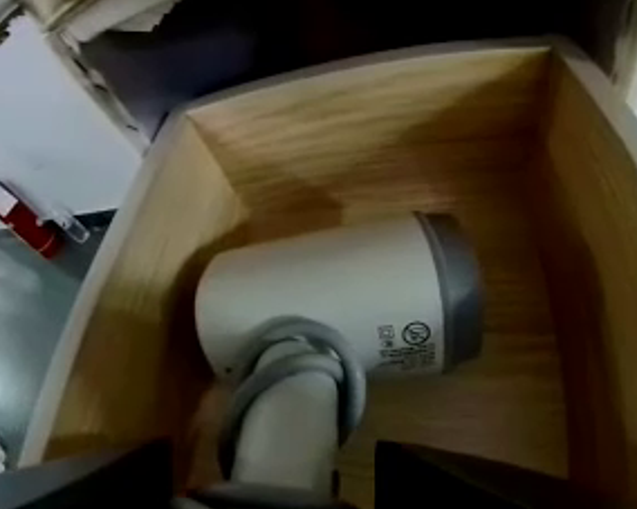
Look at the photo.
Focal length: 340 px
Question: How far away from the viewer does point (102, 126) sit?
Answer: 0.827 m.

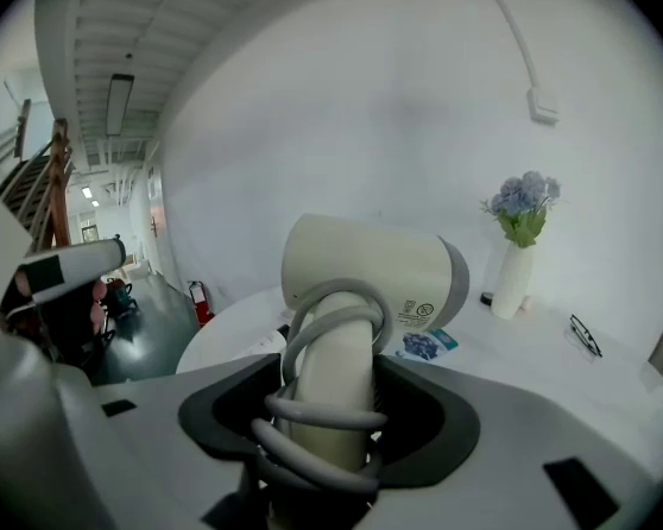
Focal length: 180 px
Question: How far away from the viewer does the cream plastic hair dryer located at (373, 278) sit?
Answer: 0.105 m.

